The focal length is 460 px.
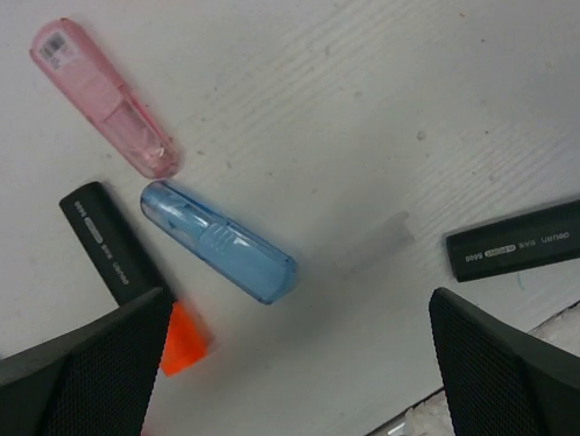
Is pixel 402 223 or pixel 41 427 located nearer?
pixel 41 427

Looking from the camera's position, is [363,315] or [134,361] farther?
[363,315]

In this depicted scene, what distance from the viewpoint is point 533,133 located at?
20.9cm

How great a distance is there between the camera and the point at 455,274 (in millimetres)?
214

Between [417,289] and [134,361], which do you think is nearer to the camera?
[134,361]

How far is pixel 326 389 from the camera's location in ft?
0.787

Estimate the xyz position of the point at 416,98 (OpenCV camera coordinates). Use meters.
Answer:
(0.060, -0.056, 0.214)

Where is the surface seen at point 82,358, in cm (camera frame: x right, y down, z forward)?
(-4.3, 2.9, 9.5)

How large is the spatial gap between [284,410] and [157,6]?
21.5 cm

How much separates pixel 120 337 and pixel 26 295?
0.175 meters

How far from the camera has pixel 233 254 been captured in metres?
0.222

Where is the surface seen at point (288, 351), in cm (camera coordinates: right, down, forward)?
(-0.1, 7.1, 24.0)

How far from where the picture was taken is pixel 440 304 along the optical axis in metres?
0.129

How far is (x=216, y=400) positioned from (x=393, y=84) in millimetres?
190

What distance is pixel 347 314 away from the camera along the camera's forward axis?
9.16 inches

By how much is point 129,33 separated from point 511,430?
0.228 m

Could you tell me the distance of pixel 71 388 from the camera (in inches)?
3.57

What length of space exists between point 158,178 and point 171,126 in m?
0.027

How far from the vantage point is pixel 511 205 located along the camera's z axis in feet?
0.703

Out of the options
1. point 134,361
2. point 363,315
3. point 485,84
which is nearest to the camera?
point 134,361

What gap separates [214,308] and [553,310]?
175mm

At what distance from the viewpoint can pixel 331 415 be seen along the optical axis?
0.793 ft

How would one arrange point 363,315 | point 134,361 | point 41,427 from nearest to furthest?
point 41,427
point 134,361
point 363,315
